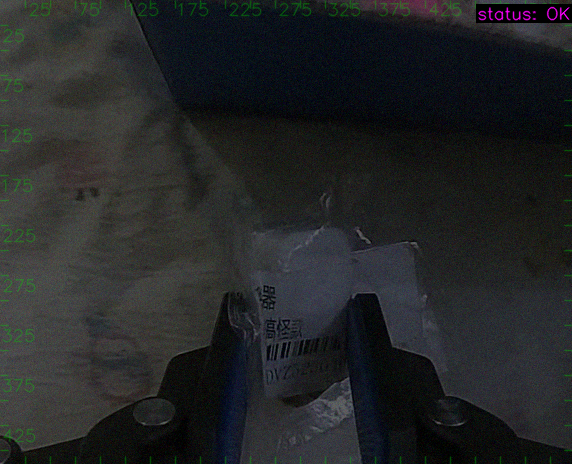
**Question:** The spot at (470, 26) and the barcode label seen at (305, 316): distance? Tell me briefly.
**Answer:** Around 69 millimeters, point to point.

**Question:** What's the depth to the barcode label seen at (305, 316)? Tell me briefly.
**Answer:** Close to 119 millimeters.

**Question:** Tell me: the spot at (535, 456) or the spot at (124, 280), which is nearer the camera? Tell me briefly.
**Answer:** The spot at (535, 456) is nearer.

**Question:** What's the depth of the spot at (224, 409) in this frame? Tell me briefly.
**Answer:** 88 millimeters, roughly.

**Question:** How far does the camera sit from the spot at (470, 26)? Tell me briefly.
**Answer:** About 85 millimeters from the camera.

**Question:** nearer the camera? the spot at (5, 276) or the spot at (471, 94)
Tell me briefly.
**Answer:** The spot at (471, 94).

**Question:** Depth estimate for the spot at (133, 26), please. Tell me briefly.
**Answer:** Approximately 190 millimeters.

